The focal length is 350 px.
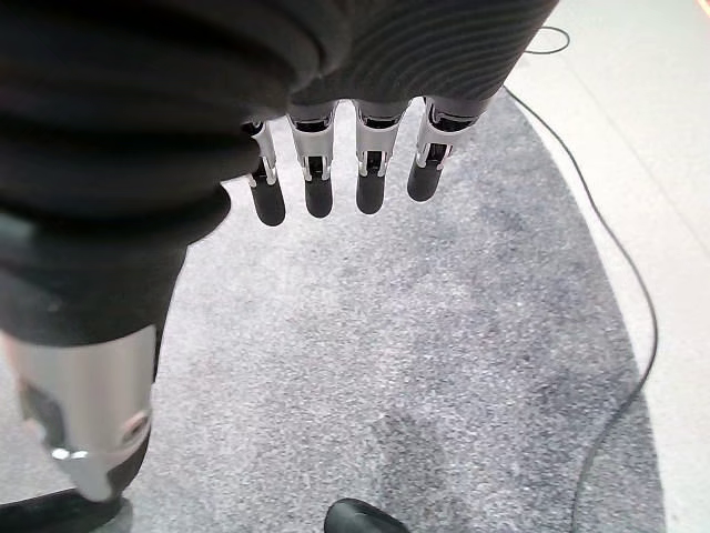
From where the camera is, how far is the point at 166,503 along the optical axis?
53.2 centimetres

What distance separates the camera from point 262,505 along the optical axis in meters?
0.507

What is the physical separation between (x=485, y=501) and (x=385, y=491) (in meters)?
0.131

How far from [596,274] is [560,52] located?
741mm

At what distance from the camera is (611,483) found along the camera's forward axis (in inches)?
17.78

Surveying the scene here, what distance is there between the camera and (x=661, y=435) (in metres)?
0.472

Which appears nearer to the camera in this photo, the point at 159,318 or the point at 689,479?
the point at 159,318

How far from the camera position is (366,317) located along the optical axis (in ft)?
2.070

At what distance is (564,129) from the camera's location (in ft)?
2.666

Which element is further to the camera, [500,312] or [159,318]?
[500,312]

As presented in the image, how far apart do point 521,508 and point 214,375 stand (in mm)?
502

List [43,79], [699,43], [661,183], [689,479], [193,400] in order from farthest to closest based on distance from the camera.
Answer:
[699,43] > [661,183] > [193,400] > [689,479] > [43,79]

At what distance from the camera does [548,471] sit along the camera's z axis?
1.539ft

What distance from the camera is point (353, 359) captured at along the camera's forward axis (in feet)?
1.949

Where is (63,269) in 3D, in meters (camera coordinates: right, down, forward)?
(-0.033, -0.002, 0.041)

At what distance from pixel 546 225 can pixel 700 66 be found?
2.257 feet

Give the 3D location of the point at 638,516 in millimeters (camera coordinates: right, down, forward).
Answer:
(367, 285, 428)

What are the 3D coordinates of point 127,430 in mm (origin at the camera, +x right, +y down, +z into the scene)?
(-40, 27, 64)

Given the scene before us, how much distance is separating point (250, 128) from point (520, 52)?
75mm

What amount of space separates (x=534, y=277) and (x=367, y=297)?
29.5 centimetres

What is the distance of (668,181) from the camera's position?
0.691m

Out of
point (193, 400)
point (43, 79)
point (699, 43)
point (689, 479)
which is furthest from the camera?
point (699, 43)

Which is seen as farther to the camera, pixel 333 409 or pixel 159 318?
pixel 333 409
